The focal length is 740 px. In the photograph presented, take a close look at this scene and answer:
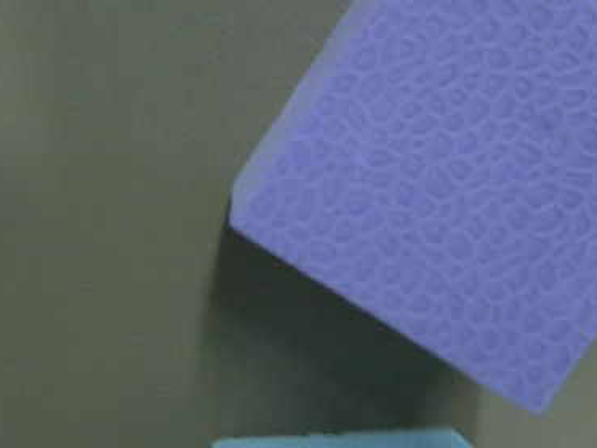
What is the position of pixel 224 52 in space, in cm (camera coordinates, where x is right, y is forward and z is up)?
(-1.7, 16.7, 3.9)

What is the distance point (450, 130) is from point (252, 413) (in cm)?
9.9

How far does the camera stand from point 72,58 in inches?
6.49

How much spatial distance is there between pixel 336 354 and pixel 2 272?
3.21 inches

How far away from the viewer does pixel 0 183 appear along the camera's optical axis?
16.9 centimetres

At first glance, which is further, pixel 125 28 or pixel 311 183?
pixel 125 28

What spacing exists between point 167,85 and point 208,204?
0.095ft

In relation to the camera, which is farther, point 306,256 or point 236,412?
point 236,412

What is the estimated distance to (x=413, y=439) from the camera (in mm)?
175

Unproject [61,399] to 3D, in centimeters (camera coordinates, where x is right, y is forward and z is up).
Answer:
(-5.7, 17.9, -4.2)

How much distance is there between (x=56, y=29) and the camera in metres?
0.163

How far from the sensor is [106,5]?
16.3cm

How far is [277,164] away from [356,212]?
14 millimetres

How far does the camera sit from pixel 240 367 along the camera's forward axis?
0.594 feet

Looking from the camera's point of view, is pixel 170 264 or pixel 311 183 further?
pixel 170 264

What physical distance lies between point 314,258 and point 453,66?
0.037 meters

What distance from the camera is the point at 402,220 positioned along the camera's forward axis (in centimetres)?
11.6

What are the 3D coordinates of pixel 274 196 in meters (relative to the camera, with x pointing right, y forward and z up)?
(-0.004, 0.114, 0.004)

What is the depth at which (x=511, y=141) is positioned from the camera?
0.115 meters

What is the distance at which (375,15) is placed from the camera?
0.111 metres

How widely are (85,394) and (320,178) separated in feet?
0.320
